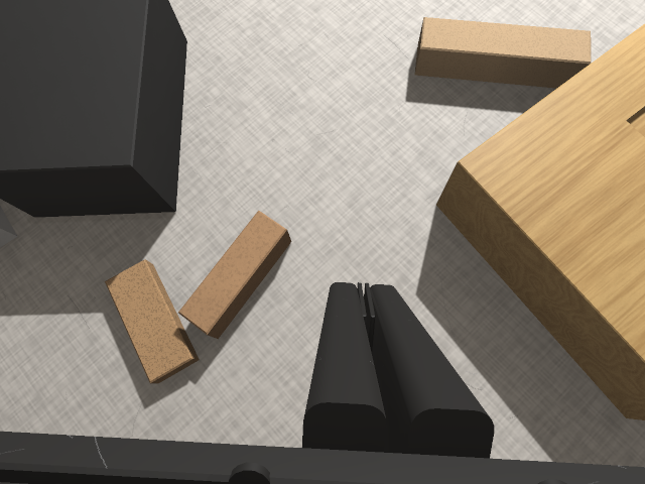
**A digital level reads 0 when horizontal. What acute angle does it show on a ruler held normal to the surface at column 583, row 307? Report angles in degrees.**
0 deg.

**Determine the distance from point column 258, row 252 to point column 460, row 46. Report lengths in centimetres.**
16 cm.

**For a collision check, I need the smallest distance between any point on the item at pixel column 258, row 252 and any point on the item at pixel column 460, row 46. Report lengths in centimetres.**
12 cm.

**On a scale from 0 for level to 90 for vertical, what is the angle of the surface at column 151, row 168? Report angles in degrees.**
90 deg.

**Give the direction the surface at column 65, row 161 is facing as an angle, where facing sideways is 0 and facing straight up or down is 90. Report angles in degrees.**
90 deg.

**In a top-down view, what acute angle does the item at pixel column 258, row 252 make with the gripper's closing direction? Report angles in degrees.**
57 deg.

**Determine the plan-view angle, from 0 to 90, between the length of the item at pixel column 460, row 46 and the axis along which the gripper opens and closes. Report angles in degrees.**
5 deg.

